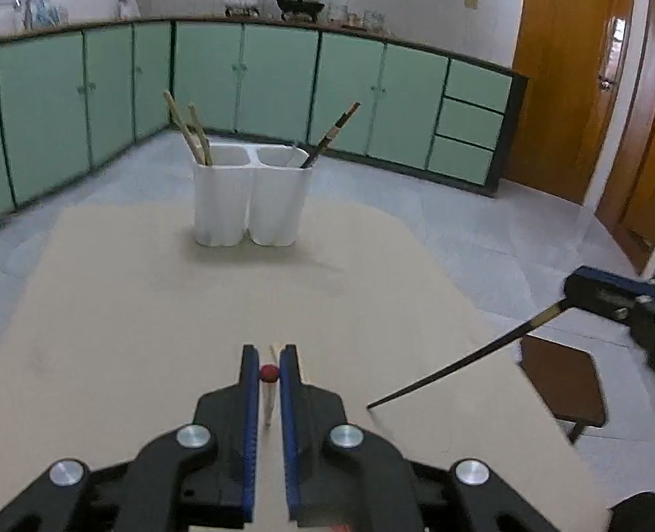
In this image, the depth of the surface at (596, 216) is roughly 2.6 metres.
The camera sees the surface at (259, 109) at a depth of 2.3 metres.
The surface at (110, 101) sits 1.7 metres from the camera.
A straight line from the surface at (214, 60) to the surface at (540, 288) would be 2.2 metres long.
Seen from the camera, the surface at (534, 460) lies at a depth of 0.3 metres.
Straight-line distance, the surface at (259, 109) to the surface at (110, 101): 0.9 metres.
The surface at (316, 34) sits 2.0 metres from the camera.
